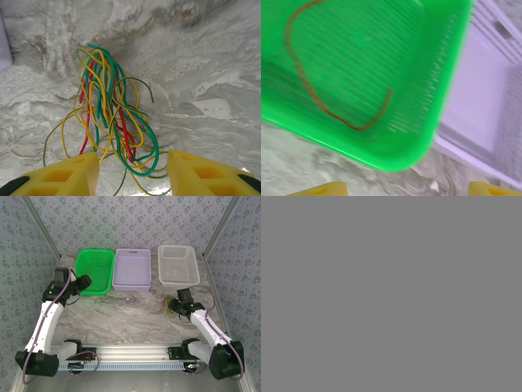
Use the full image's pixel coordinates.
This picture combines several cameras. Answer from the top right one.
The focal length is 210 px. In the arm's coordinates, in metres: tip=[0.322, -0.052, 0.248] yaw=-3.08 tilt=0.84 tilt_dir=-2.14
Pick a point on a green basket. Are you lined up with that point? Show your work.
Green basket: pixel (407, 52)
Going straight down, the gripper lands at: (310, 168)
Error right in the picture ≈ 0.152 m
Error up in the picture ≈ 0.206 m
Picture right, in the arm's axes = (cos(yaw), sin(yaw)) = (cos(-3.08), sin(-3.08)) = (-0.998, -0.062)
Picture up, in the arm's axes = (-sin(yaw), cos(yaw)) = (0.062, -0.998)
Move = error right × picture right + error up × picture up = 0.152 × (-0.998, -0.062) + 0.206 × (0.062, -0.998) = (-0.139, -0.215) m
Target = tip + move = (0.322, -0.052) + (-0.139, -0.215) = (0.183, -0.267) m
Distance to move = √((-0.139)² + (-0.215)²) = 0.256 m
Lined up (within 0.02 m)? 0.256 ≥ 0.02, so no
